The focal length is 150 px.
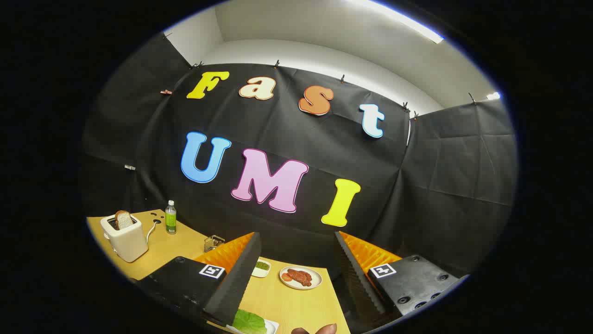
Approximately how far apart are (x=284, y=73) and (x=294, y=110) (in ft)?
1.225

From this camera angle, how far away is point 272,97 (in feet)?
2.676

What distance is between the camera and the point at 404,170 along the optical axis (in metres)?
0.884

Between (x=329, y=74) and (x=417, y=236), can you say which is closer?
(x=417, y=236)

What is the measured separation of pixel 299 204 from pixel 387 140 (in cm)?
74.8

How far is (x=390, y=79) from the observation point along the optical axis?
1.003m

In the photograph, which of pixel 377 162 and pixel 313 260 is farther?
pixel 377 162

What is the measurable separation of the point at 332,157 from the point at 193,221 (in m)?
0.955

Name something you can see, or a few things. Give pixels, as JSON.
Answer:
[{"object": "wooden table", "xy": [296, 306]}, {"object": "white toaster", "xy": [125, 240]}, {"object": "leafy greens", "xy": [250, 321]}, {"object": "green bottle", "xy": [170, 216]}, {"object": "white tray", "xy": [273, 326]}]

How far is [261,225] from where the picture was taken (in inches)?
29.87

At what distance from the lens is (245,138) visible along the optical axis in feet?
2.581

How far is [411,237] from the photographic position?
2.170 ft

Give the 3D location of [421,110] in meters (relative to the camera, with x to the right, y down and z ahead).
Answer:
(1.167, -0.693, 0.994)

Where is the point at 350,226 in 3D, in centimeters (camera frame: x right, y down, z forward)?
(30.1, 37.1, 83.4)

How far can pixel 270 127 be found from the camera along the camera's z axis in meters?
0.807

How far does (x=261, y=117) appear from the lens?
0.804 m

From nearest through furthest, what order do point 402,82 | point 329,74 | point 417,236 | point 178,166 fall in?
1. point 417,236
2. point 178,166
3. point 329,74
4. point 402,82

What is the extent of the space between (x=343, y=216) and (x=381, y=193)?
12.07 inches
